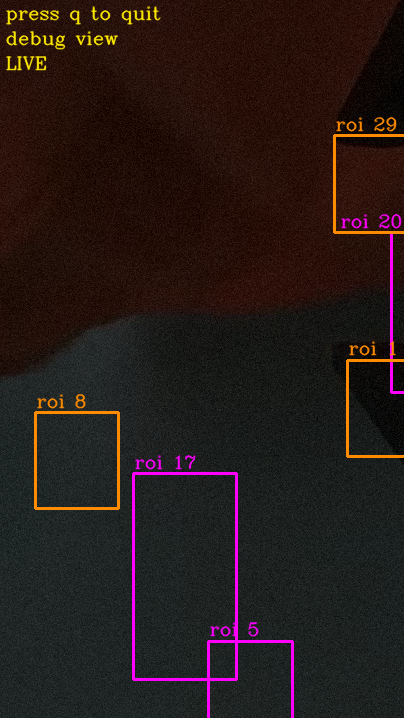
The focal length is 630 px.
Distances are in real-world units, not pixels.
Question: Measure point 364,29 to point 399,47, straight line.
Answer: 0.078 m

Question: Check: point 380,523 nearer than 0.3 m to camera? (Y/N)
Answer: Y

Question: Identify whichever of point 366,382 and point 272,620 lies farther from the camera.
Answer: point 272,620

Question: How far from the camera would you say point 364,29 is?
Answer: 0.139 m

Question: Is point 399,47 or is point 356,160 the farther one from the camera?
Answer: point 356,160

